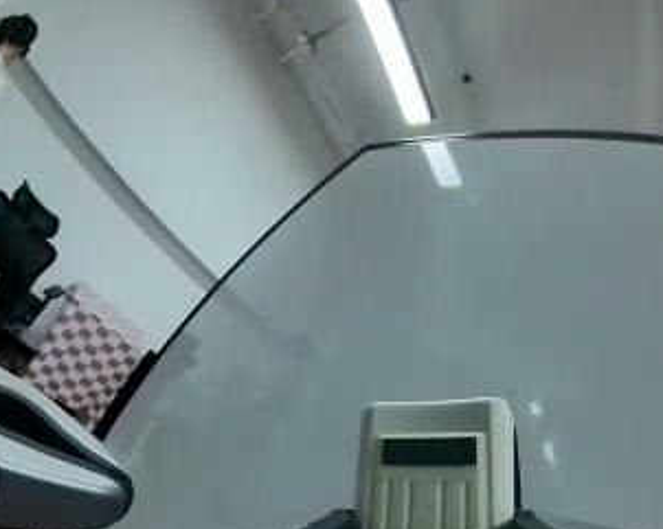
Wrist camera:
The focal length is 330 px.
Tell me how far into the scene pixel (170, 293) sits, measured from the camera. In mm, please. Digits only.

2940

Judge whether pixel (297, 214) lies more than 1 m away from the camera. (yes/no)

no

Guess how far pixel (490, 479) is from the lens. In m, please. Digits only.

0.074

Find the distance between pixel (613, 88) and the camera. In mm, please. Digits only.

1412

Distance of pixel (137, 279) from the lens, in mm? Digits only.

2787

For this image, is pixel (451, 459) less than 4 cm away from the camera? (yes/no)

no

